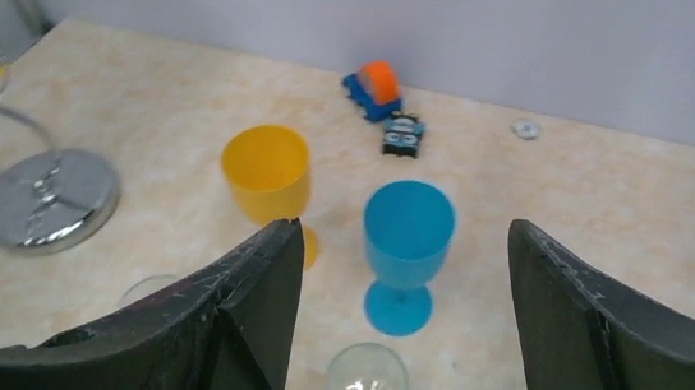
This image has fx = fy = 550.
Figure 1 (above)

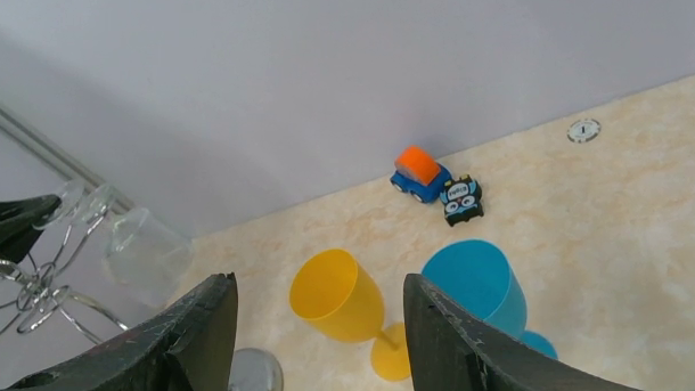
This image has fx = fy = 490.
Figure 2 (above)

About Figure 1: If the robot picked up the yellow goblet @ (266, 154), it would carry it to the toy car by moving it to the right in the frame.
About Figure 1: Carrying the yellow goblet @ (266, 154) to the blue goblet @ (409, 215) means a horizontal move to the right in the frame.
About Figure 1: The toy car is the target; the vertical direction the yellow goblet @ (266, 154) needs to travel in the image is up.
